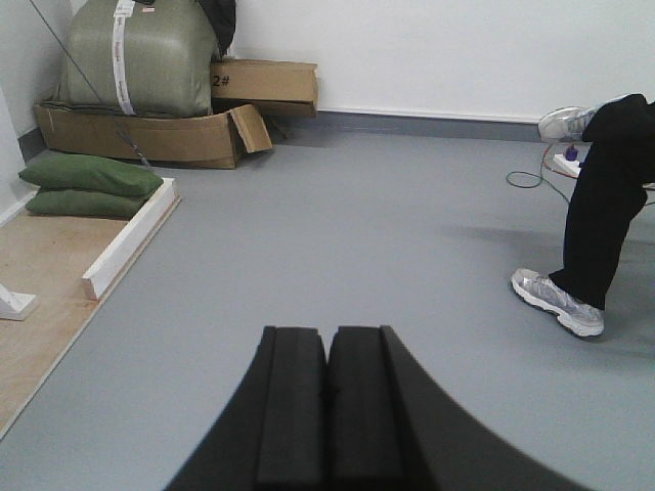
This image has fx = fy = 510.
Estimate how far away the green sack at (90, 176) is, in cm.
196.0
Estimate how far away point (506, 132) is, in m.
2.668
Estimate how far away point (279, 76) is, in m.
2.399
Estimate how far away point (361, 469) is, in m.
0.090
